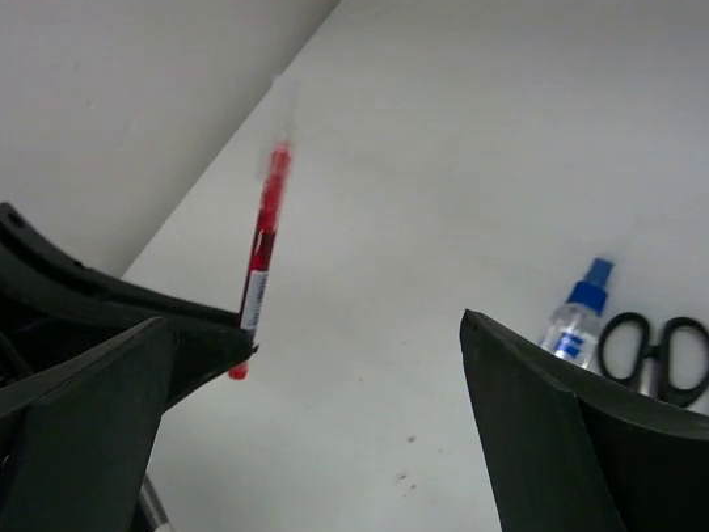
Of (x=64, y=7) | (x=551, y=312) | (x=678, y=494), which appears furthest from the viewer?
(x=64, y=7)

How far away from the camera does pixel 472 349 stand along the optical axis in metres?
0.140

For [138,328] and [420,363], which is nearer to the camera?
[138,328]

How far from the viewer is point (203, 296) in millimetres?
615

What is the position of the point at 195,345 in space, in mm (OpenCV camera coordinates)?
(-69, 35, 224)

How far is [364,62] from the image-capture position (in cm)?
67.1

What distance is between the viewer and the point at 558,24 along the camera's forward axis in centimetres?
51.0

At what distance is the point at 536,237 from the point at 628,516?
36.4 cm

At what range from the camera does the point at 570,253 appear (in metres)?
0.388

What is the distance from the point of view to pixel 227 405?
50.5 cm

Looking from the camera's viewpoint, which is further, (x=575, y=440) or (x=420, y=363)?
(x=420, y=363)

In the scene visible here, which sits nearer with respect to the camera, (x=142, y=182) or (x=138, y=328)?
(x=138, y=328)

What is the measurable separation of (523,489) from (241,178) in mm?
644

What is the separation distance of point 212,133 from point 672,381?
688 millimetres

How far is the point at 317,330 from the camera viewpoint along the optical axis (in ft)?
1.603

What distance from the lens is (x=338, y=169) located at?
590 mm

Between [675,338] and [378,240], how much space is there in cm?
26.1

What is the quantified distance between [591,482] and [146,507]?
20.59 inches

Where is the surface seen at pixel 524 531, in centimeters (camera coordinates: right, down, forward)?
(3.4, 5.3, 10.4)

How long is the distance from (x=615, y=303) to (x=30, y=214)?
707 mm

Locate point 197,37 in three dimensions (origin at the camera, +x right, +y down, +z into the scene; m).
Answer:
(-0.226, -0.328, 0.727)

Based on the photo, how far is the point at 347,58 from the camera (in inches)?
27.56

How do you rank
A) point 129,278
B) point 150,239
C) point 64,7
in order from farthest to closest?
1. point 150,239
2. point 129,278
3. point 64,7
